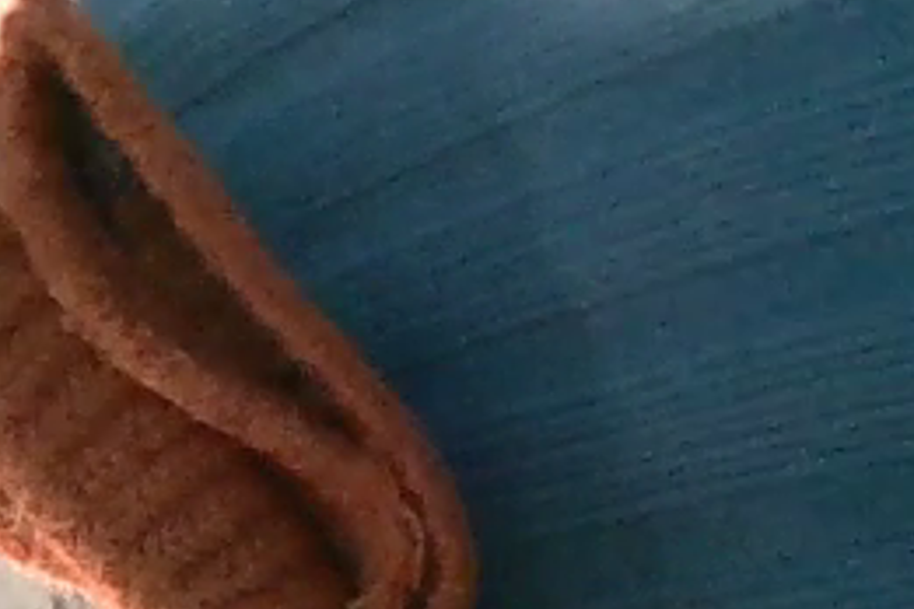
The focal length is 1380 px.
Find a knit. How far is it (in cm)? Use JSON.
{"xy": [5, 278], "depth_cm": 7.9}
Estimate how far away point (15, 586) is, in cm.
12.7
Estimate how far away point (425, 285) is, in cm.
9.5
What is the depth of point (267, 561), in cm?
8.0
